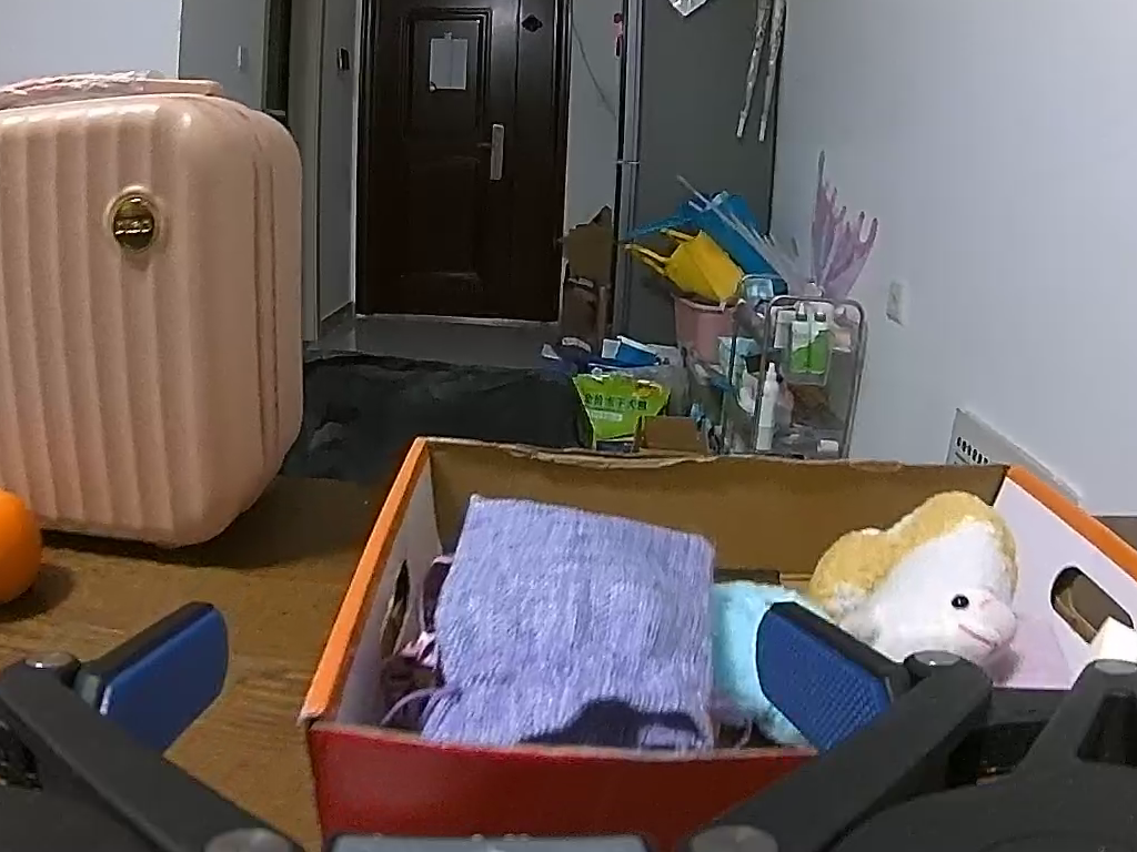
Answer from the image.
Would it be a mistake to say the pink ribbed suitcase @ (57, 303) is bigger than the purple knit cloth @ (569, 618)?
No
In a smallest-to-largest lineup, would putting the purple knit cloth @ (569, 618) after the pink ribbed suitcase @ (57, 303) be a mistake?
Yes
